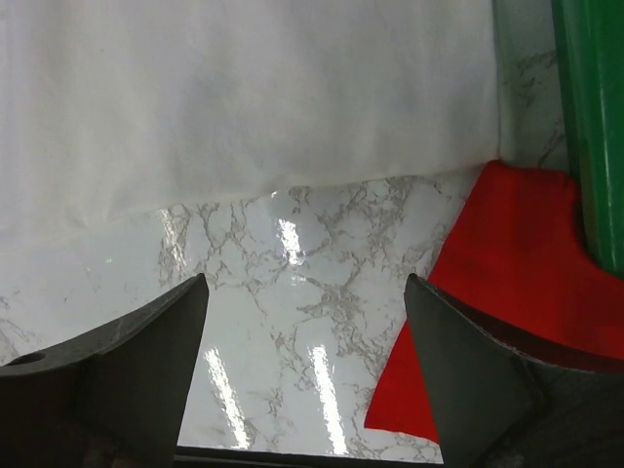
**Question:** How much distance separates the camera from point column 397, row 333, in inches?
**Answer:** 7.7 in

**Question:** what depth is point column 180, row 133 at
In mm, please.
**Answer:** 179 mm

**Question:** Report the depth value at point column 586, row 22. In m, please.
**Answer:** 0.085 m

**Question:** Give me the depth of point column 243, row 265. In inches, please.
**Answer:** 7.9 in

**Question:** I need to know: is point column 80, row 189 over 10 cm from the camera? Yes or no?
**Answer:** yes

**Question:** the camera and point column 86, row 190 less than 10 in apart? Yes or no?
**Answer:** yes

